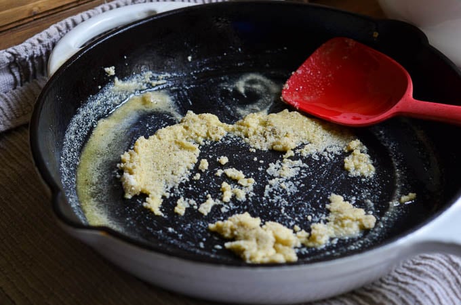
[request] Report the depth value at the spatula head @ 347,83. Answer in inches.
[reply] 21.4
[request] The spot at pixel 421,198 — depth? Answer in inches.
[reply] 18.5
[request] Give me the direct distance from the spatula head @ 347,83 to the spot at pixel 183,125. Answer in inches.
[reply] 4.6
